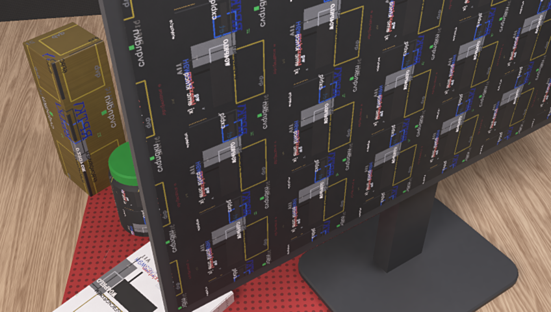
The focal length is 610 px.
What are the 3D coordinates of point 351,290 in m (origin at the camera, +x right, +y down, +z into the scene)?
(0.086, 0.153, 0.692)

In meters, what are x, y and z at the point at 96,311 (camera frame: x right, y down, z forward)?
(-0.195, 0.169, 0.666)

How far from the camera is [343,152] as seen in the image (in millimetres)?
510

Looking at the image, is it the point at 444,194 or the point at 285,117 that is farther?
the point at 444,194

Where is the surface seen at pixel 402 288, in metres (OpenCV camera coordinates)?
(0.144, 0.150, 0.694)

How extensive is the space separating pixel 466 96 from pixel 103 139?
0.457m

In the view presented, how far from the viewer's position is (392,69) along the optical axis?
0.485m

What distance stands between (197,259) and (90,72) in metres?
0.342

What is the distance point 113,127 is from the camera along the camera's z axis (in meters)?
0.792

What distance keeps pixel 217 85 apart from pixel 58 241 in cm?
46.5

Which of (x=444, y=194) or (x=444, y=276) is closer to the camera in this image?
(x=444, y=276)

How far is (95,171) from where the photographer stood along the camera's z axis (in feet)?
2.638

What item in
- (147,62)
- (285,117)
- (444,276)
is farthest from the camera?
(444,276)

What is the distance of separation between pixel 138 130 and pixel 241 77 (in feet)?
0.246

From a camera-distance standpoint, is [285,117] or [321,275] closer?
[285,117]

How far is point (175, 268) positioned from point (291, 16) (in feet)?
0.695

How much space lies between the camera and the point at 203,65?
377mm

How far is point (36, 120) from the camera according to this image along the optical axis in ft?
3.112

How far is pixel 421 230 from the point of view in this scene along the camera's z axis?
698mm

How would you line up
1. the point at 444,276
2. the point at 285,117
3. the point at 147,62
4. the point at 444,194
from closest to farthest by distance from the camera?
the point at 147,62, the point at 285,117, the point at 444,276, the point at 444,194

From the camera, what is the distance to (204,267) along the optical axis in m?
0.492

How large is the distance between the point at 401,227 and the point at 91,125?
0.398 metres

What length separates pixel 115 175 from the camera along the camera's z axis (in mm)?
706
